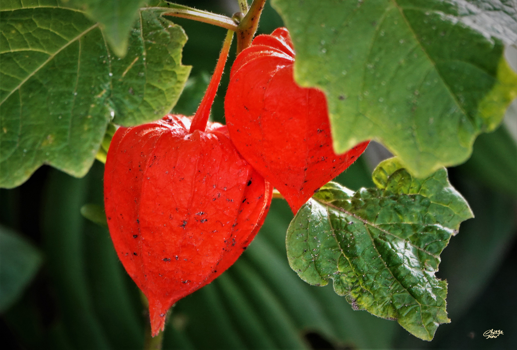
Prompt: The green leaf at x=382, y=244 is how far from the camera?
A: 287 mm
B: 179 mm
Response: B

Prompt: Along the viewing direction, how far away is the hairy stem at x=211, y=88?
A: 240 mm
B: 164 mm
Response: B

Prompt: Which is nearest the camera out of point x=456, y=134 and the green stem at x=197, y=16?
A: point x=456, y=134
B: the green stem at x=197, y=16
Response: A

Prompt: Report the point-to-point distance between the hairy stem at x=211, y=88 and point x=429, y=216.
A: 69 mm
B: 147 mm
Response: A

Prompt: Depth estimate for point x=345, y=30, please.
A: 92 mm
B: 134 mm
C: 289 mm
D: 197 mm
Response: B

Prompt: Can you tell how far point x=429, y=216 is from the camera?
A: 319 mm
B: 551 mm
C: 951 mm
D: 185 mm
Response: D

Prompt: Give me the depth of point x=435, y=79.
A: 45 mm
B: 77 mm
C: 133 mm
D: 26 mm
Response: C

